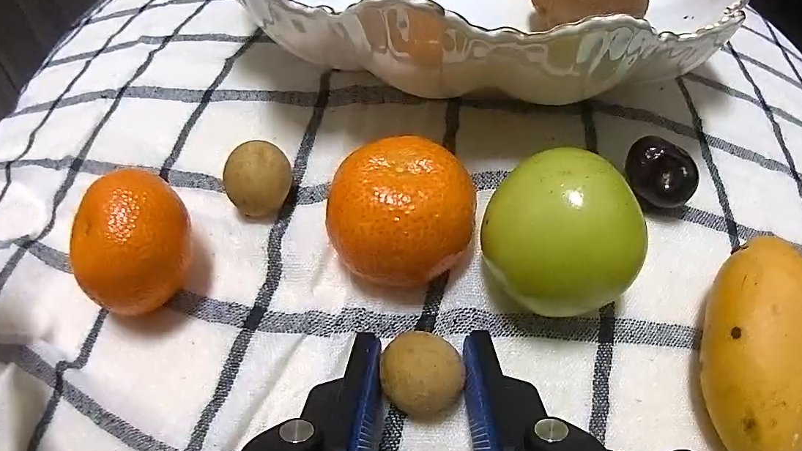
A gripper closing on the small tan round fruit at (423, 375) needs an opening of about 23 millimeters.
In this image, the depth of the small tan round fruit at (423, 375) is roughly 110 millimeters.
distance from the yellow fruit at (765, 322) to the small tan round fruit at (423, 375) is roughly 99 millimeters
